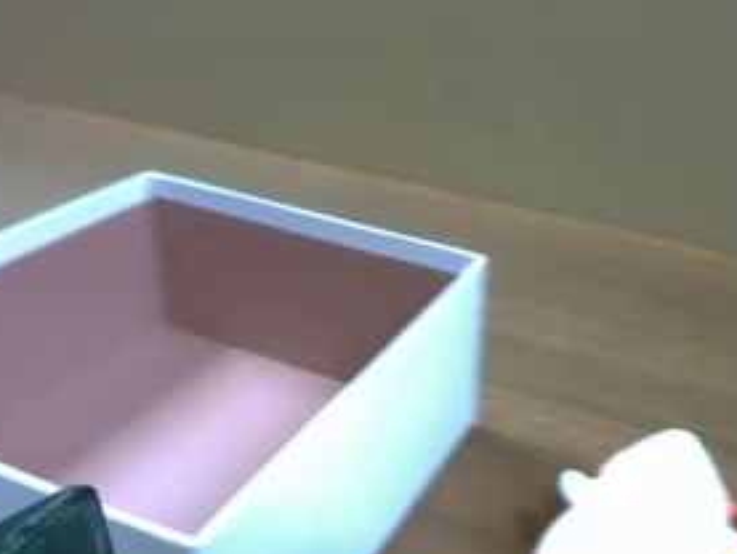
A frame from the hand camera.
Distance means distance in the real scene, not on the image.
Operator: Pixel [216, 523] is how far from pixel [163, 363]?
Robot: 9.5 in
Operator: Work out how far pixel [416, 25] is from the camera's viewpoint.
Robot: 25.3 in
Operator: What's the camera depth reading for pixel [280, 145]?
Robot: 29.7 in
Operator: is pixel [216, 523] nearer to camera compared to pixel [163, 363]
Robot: Yes
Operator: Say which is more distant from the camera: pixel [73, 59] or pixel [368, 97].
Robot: Pixel [73, 59]
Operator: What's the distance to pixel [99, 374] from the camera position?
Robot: 18.4 in
